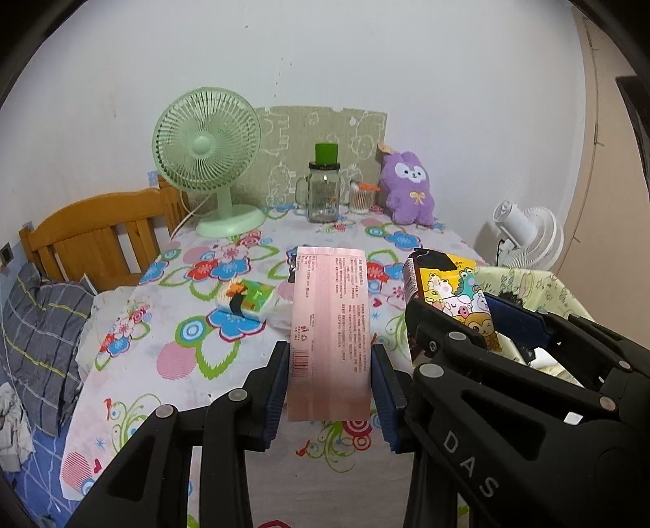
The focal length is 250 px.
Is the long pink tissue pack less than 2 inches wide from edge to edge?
Yes
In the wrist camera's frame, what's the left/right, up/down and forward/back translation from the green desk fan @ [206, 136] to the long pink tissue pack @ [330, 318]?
Right 8.4 inches; down 10.8 inches; back 8.8 inches
